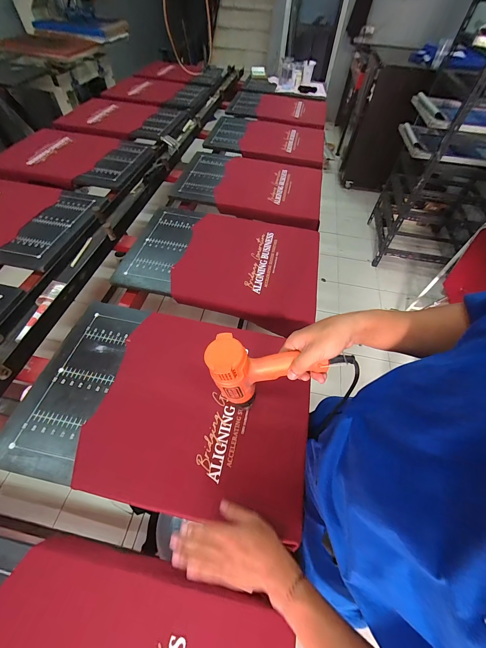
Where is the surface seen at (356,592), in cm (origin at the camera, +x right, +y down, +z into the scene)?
(13.5, 32.1, 30.9)

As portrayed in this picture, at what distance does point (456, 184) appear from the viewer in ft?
5.87

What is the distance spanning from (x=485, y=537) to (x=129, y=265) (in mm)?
868

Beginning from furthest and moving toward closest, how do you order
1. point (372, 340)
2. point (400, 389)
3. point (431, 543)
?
point (372, 340)
point (400, 389)
point (431, 543)

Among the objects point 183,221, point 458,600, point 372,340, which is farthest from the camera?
point 183,221

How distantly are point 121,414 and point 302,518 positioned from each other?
40.0 cm

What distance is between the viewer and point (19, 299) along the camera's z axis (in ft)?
2.28

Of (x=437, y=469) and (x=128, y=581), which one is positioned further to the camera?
(x=128, y=581)

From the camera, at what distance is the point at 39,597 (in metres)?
0.38

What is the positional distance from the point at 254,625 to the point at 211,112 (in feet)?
8.01

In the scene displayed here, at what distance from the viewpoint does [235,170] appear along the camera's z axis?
1128 mm

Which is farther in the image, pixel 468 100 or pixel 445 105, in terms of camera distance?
pixel 445 105

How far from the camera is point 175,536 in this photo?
1.337 ft

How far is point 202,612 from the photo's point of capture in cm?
38.5

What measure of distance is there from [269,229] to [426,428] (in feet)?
2.70

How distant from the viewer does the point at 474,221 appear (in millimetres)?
1761

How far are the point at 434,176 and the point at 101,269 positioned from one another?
2.49m

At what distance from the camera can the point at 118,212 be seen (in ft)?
3.38

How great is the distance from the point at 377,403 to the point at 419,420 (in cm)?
7.6

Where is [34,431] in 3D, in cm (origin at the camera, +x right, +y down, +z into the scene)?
(-41.7, 21.4, 51.7)

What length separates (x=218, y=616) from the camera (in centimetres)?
38.3

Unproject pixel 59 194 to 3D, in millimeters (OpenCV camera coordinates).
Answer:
(-719, -509, 1014)

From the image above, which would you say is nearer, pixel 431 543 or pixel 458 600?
pixel 458 600
